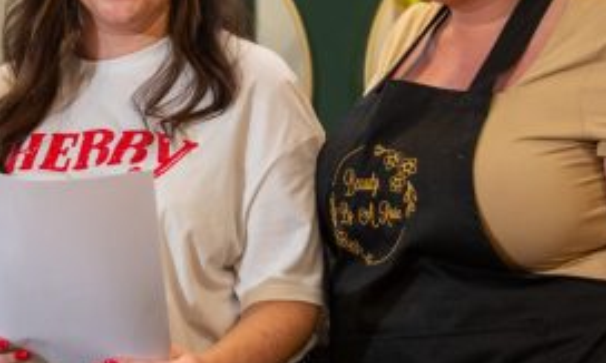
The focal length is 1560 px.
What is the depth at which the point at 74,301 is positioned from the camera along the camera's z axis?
5.41 feet

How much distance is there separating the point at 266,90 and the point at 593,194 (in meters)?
0.44

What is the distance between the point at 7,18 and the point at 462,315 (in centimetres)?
78

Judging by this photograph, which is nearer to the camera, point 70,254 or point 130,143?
point 70,254

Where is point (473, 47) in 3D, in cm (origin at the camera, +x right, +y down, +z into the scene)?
(22, -17, 199)

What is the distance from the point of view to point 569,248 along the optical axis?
1861 millimetres

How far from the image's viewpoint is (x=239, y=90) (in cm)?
199

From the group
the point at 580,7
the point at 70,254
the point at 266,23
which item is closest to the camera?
the point at 70,254

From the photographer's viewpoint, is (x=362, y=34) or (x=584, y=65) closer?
(x=584, y=65)

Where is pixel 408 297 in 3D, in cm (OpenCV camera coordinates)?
(13, 14, 191)

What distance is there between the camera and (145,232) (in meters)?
1.58

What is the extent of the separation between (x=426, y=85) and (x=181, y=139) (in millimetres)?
320

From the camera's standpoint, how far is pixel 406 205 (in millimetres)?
1906

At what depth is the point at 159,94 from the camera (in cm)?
197

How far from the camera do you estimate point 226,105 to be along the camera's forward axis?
1.97 meters

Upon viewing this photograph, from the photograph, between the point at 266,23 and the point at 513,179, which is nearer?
the point at 513,179

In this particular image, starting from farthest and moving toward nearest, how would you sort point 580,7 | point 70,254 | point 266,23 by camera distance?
point 266,23
point 580,7
point 70,254

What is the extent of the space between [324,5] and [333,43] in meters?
0.10

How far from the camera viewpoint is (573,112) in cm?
184

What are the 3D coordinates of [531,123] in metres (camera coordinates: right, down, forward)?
(0.27, -0.07, 1.86)

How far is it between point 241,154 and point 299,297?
0.20 meters

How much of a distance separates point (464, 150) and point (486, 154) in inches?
1.1

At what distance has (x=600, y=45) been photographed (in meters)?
1.86
